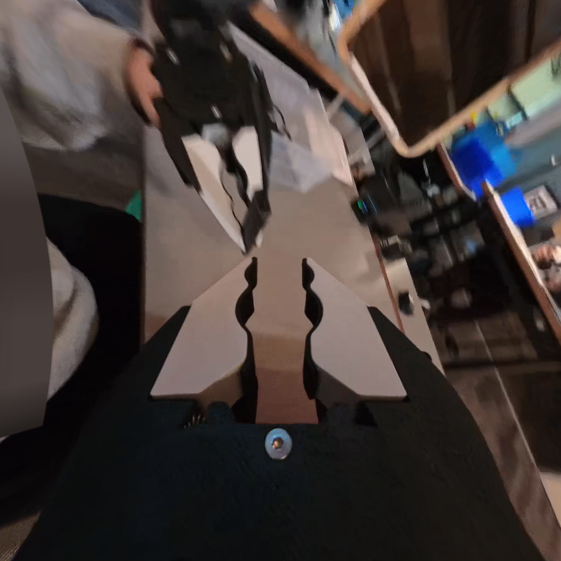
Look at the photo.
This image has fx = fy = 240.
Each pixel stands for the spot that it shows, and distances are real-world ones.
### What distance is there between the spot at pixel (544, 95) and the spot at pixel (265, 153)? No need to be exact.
Approximately 465 cm.

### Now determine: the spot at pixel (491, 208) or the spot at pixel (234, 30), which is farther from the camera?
Probably the spot at pixel (491, 208).

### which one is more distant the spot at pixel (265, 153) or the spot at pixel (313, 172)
The spot at pixel (313, 172) is further away.

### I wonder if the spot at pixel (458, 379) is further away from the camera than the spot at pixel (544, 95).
No.

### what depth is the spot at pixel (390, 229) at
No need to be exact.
The depth is 75 cm.

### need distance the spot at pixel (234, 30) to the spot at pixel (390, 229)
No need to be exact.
Somewhere around 61 cm.

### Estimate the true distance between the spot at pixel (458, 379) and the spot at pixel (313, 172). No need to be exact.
About 278 cm apart.

